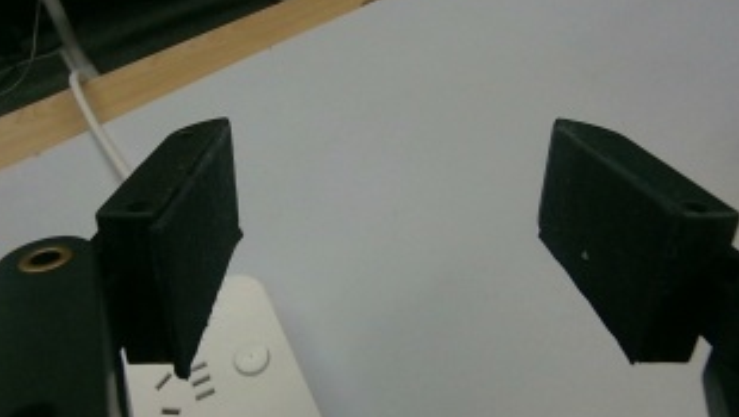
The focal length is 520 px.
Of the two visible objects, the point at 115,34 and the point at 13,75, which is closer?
the point at 13,75

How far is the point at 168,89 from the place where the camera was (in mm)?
423

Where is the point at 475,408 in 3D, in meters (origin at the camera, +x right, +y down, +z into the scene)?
(0.048, 0.090, 0.240)

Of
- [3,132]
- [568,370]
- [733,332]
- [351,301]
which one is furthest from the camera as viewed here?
[3,132]

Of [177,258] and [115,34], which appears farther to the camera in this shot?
[115,34]

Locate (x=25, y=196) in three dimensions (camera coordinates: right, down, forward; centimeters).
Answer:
(-22.9, -0.8, 33.5)

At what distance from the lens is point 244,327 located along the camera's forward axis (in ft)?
0.770

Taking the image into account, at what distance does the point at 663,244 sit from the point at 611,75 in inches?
15.31

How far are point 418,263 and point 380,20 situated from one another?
0.934 feet

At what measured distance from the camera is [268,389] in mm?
216

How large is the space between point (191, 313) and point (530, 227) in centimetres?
25.7

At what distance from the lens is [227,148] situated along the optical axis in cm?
10.2

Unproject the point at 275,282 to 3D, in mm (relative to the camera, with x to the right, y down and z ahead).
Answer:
(-52, 41, 288)

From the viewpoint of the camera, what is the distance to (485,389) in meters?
0.246

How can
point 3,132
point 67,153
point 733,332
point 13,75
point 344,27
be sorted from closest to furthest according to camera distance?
point 733,332
point 67,153
point 3,132
point 344,27
point 13,75

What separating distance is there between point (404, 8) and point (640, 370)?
38.2cm

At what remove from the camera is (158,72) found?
1.448ft

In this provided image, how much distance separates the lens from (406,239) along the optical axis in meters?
0.306

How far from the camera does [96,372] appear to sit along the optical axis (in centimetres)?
5.4

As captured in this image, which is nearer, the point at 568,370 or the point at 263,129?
the point at 568,370

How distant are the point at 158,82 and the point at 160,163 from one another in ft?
1.264

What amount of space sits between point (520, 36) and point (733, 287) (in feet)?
1.399

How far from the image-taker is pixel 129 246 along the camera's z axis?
0.240 feet
